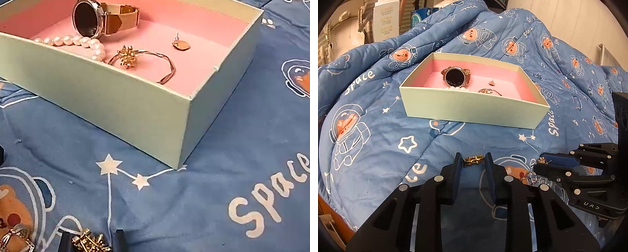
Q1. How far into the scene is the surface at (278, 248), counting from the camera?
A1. 0.113 metres

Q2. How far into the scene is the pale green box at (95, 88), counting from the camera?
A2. 0.139 metres

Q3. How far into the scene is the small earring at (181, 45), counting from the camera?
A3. 0.232 metres

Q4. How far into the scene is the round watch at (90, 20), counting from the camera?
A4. 0.220 metres

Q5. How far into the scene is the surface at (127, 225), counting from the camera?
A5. 0.118 metres

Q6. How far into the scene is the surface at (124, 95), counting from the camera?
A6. 0.129 metres

